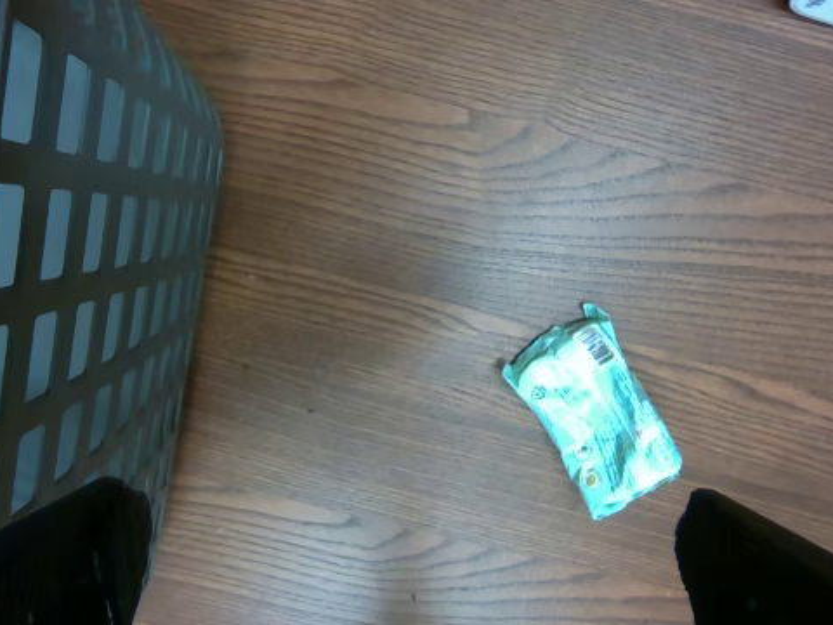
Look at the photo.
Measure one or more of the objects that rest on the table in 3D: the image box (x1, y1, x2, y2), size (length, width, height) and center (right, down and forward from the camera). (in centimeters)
- teal plastic packet: [503, 304, 682, 519], [11.7, 7.3, 3.9], [11.5, 6.3, 36.5] cm

